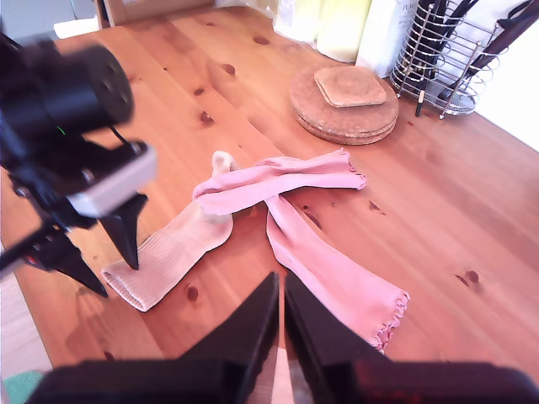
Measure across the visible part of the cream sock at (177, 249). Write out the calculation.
Real size ≈ 14.0 cm
Endpoints: (119, 294), (223, 215)
Apparent size = √((223 − 119)² + (294 − 215)²) = 131 px
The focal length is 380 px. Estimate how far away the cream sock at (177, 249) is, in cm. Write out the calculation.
Depth = focal length × real size ÷ apparent size = 380 × 14.0 ÷ 131 = 40.6 cm
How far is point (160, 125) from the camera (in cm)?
57.9
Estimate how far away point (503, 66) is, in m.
0.624
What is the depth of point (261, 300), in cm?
10.6
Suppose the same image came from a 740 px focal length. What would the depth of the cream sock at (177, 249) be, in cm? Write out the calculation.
Depth = focal length × real size ÷ apparent size = 740 × 14.0 ÷ 131 = 79.1 cm
